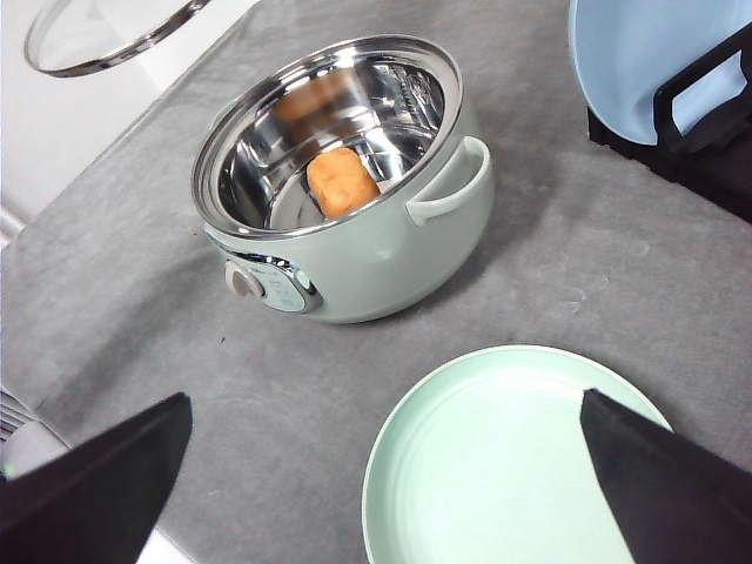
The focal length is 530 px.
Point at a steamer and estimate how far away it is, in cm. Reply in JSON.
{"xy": [354, 252], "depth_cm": 37.7}
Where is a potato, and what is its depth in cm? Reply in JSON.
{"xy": [342, 179], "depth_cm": 44.4}
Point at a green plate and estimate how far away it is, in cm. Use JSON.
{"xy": [505, 460], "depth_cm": 35.8}
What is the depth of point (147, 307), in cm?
58.7
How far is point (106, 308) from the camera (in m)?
0.610
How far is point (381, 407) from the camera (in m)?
0.418
